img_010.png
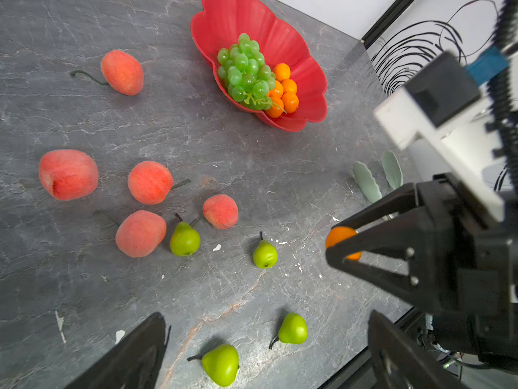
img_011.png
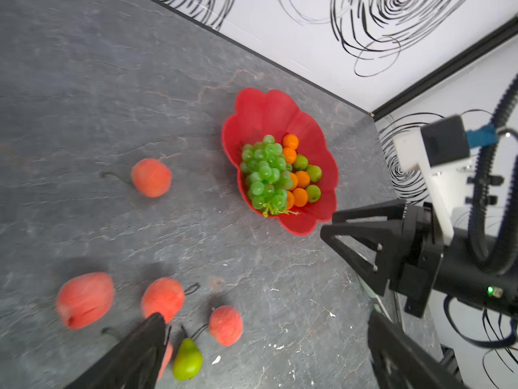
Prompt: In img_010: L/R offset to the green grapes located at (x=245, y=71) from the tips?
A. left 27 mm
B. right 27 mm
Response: A

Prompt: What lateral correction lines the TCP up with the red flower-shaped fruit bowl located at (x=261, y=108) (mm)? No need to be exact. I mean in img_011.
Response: Left 5 mm.

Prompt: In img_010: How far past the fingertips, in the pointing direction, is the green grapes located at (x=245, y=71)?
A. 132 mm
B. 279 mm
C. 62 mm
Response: B

